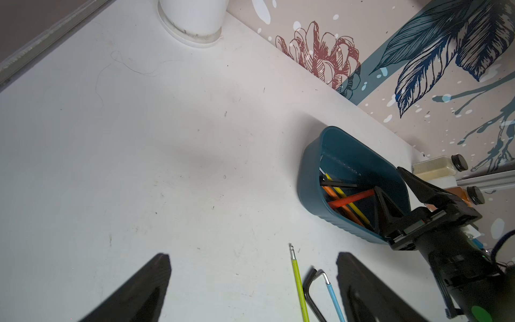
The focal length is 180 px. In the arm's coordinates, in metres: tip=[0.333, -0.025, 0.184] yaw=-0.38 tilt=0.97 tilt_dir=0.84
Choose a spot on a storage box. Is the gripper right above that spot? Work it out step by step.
Storage box: at (312, 178)
Going straight down, the gripper lands at: (195, 250)
Gap right in the picture ≈ 0.166 m
Gap up in the picture ≈ 0.099 m
Picture right, in the arm's axes = (cos(yaw), sin(yaw)) = (cos(-0.38), sin(-0.38)) = (0.929, -0.371)
Picture up, in the arm's axes = (-sin(yaw), cos(yaw)) = (0.371, 0.929)
Move = gap right × picture right + gap up × picture up = 0.166 × (0.929, -0.371) + 0.099 × (0.371, 0.929) = (0.191, 0.030) m
Goal = tip + move = (0.333, -0.025) + (0.191, 0.030) = (0.524, 0.005) m
Length of the move = √(0.191² + 0.030²) = 0.193 m
Lined up (within 0.02 m)? 0.193 ≥ 0.02, so no
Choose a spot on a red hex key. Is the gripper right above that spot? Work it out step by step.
Red hex key: at (350, 199)
Going straight down, the gripper lands at: (195, 250)
Gap right in the picture ≈ 0.284 m
Gap up in the picture ≈ 0.080 m
Picture right, in the arm's axes = (cos(yaw), sin(yaw)) = (cos(-0.38), sin(-0.38)) = (0.929, -0.371)
Picture up, in the arm's axes = (-sin(yaw), cos(yaw)) = (0.371, 0.929)
Move = gap right × picture right + gap up × picture up = 0.284 × (0.929, -0.371) + 0.080 × (0.371, 0.929) = (0.294, -0.031) m
Goal = tip + move = (0.333, -0.025) + (0.294, -0.031) = (0.627, -0.056) m
Length of the move = √(0.294² + (-0.031)²) = 0.296 m
Lined up (within 0.02 m)? 0.296 ≥ 0.02, so no
